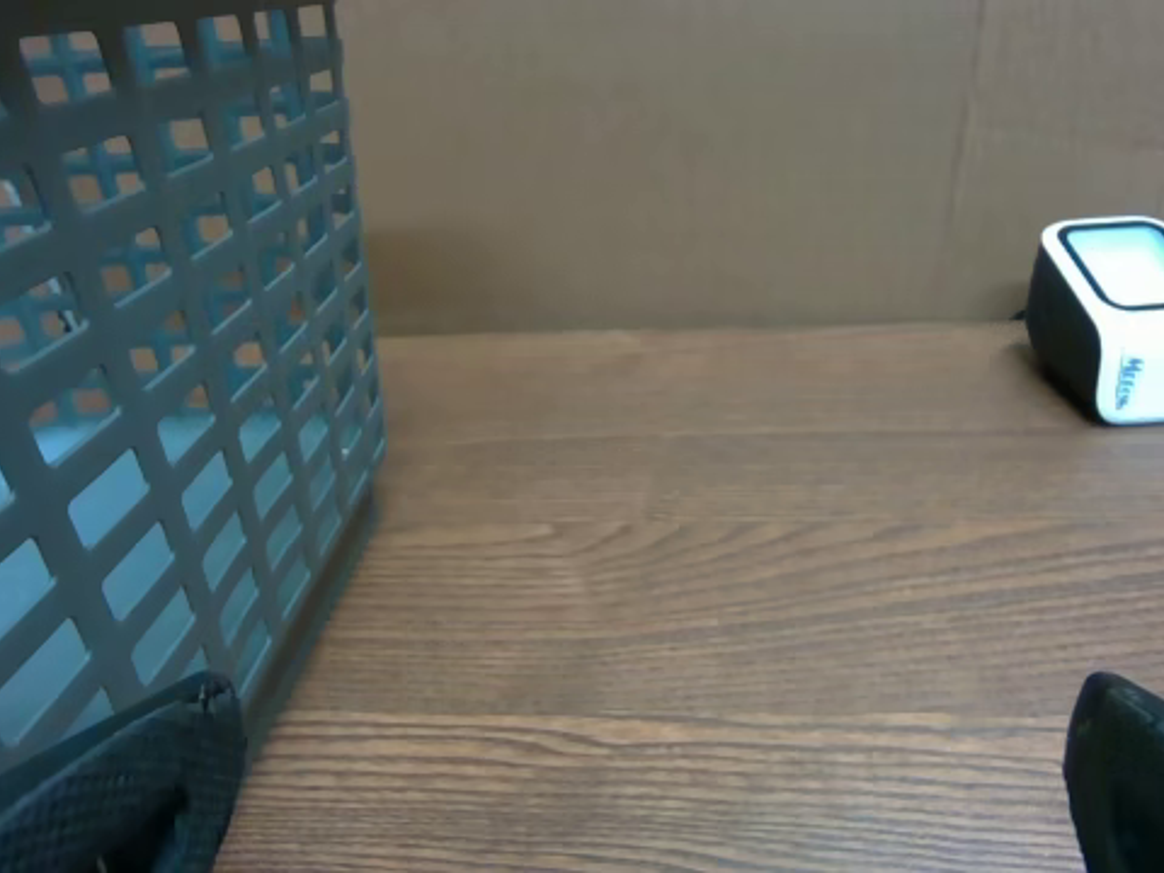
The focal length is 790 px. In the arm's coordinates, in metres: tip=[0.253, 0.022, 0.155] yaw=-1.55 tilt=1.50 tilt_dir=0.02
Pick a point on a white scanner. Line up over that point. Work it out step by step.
White scanner: pixel (1138, 321)
Spot straight below the gripper: below the picture
Gap right in the picture ≈ 0.272 m
Gap up in the picture ≈ 0.343 m
Picture right, in the arm's axes = (cos(yaw), sin(yaw)) = (cos(-1.55), sin(-1.55)) = (0.021, -1.000)
Picture up, in the arm's axes = (-sin(yaw), cos(yaw)) = (1.000, 0.021)
Move = gap right × picture right + gap up × picture up = 0.272 × (0.021, -1.000) + 0.343 × (1.000, 0.021) = (0.349, -0.265) m
Goal = tip + move = (0.253, 0.022) + (0.349, -0.265) = (0.602, -0.243) m
Distance to move = √(0.349² + (-0.265)²) = 0.438 m
Lined up before the move (within 0.02 m)? 0.438 ≥ 0.02, so no
